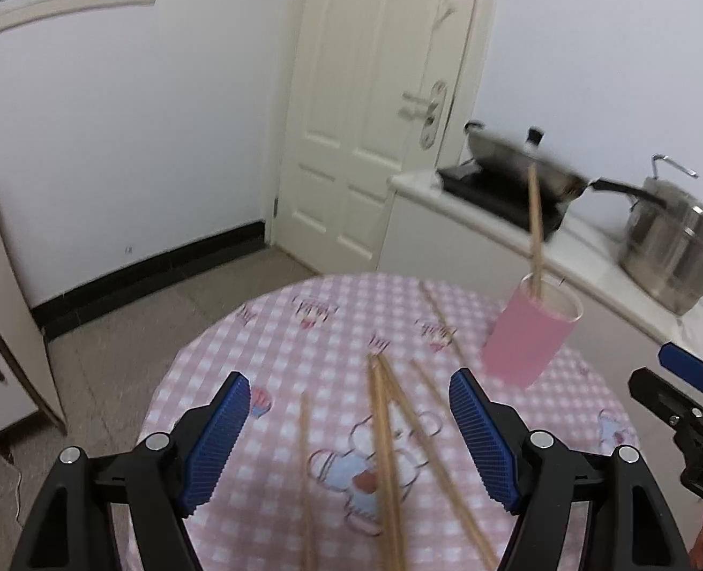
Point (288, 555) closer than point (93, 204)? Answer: Yes
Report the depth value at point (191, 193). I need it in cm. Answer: The estimated depth of point (191, 193) from the camera is 140.1 cm.
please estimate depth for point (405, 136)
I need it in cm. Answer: Looking through the camera, point (405, 136) is about 111.8 cm away.
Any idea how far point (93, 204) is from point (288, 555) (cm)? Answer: Taking depth into account, point (93, 204) and point (288, 555) are 143.3 cm apart.
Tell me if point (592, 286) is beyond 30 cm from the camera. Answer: Yes
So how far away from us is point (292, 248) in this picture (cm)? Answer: In this image, the depth of point (292, 248) is roughly 177.4 cm.
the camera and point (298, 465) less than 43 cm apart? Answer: Yes
